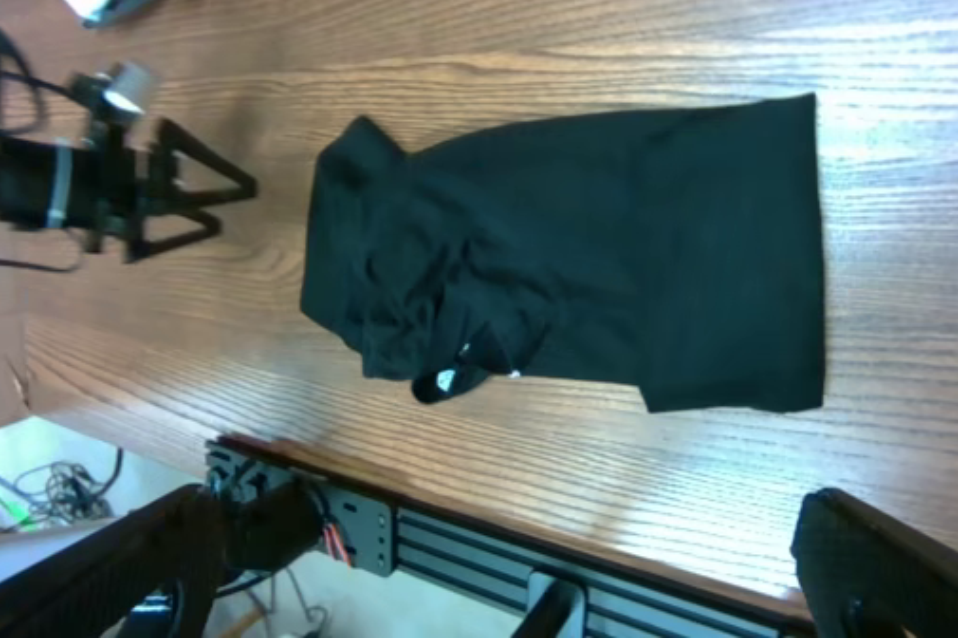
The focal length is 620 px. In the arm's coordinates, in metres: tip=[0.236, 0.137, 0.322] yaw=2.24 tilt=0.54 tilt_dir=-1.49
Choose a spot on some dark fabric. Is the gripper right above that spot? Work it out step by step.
Dark fabric: at (583, 247)
Spot straight below the gripper: (741, 287)
Error right in the picture ≈ -0.102 m
Error up in the picture ≈ 0.021 m
Picture right, in the arm's axes = (cos(yaw), sin(yaw)) = (cos(2.24), sin(2.24)) = (-0.620, 0.784)
Picture up, in the arm's axes = (-sin(yaw), cos(yaw)) = (-0.784, -0.620)
Move = error right × picture right + error up × picture up = -0.102 × (-0.620, 0.784) + 0.021 × (-0.784, -0.620) = (0.047, -0.093) m
New position = tip + move = (0.236, 0.137) + (0.047, -0.093) = (0.283, 0.044) m
Distance to move = √(0.047² + (-0.093)²) = 0.104 m
Lined up (within 0.02 m)? 0.104 ≥ 0.02, so no
